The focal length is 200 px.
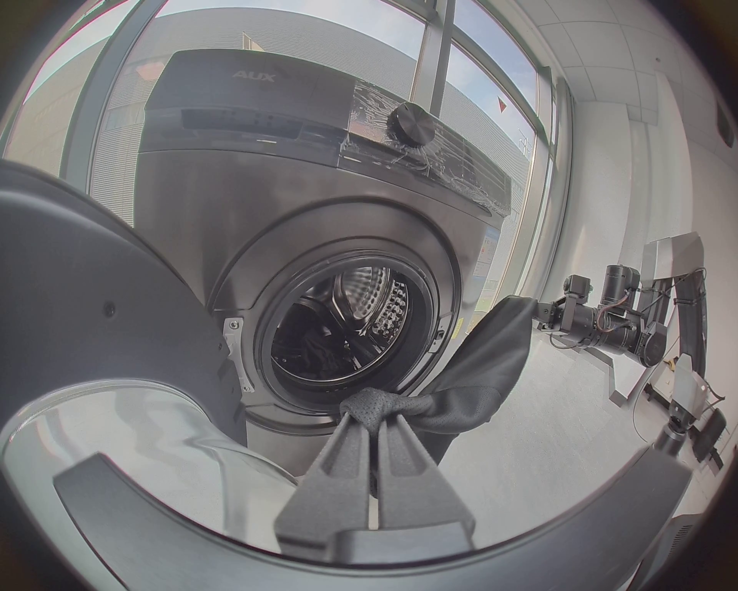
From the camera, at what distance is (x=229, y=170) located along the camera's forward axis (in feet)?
0.483

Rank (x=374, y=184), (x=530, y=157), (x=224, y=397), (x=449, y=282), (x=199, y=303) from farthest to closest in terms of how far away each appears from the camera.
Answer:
(x=530, y=157), (x=449, y=282), (x=374, y=184), (x=224, y=397), (x=199, y=303)

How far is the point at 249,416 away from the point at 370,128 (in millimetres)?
448

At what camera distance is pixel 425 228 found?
286 millimetres

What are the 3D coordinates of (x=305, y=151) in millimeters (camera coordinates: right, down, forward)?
(-64, -145, 170)

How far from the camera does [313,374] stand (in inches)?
17.18

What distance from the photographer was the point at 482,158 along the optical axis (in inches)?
11.03

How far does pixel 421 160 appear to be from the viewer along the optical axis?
22.2cm

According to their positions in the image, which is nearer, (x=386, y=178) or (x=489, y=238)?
(x=386, y=178)

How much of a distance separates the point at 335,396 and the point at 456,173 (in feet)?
1.514

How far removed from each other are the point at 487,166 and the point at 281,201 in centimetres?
35.2

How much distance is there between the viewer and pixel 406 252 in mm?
295

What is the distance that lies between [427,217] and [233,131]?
25.9cm

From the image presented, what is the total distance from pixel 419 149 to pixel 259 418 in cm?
48.1

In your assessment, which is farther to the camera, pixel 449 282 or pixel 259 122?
pixel 449 282

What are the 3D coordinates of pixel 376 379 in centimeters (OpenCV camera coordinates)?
(1.7, 19.3, 43.2)

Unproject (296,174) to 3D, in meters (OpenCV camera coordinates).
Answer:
(-0.073, -0.123, 0.178)

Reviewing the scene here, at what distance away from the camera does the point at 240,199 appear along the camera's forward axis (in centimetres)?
16.4

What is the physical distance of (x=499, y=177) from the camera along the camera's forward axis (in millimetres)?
313

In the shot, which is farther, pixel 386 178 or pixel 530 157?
pixel 530 157

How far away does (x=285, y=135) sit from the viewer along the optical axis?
15.5cm

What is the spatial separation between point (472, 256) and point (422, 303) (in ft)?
0.448

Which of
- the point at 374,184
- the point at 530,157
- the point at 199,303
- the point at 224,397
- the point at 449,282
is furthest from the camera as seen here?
the point at 530,157
